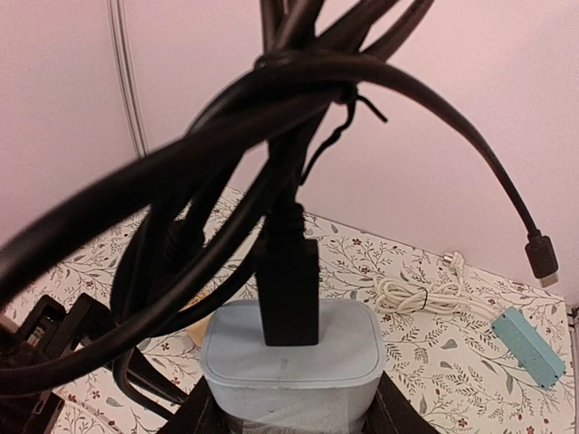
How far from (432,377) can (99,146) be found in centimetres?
88.3

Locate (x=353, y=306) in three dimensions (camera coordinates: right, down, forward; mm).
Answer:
(17, 25, 80)

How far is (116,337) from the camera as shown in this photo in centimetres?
5.3

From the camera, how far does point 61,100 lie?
541 millimetres

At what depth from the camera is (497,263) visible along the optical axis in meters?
0.520

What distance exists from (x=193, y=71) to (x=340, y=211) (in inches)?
17.25

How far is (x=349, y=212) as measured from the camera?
2.064 feet

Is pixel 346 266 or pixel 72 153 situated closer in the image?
pixel 346 266

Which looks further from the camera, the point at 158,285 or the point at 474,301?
the point at 474,301

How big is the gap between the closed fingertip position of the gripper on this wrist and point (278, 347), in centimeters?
3.1

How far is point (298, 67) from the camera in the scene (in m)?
0.044

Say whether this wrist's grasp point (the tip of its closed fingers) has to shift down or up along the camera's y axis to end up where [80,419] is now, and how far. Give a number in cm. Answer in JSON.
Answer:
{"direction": "down", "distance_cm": 24.7}

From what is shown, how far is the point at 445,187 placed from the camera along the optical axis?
0.496m

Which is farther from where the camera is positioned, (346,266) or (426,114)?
(346,266)

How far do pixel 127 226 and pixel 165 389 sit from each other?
22.88 inches

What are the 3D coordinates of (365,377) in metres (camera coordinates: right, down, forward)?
(0.017, 0.036, 0.061)

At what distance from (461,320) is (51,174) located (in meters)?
0.918

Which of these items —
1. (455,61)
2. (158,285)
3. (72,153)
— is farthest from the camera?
(72,153)

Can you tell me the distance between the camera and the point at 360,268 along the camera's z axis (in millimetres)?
555

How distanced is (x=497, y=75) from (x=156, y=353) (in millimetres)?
665

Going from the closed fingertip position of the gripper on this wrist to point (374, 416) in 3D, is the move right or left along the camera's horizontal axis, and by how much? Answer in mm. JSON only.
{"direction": "right", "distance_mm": 22}

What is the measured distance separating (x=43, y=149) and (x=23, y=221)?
17.4 cm

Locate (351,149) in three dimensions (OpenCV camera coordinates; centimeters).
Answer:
(11.0, -11.9, 54.5)

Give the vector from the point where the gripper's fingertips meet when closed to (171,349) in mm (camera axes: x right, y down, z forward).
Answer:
(-185, 154, 328)

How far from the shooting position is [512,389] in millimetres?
346

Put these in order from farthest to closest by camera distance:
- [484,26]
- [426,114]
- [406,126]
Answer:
[406,126]
[426,114]
[484,26]

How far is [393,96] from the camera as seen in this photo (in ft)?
1.484
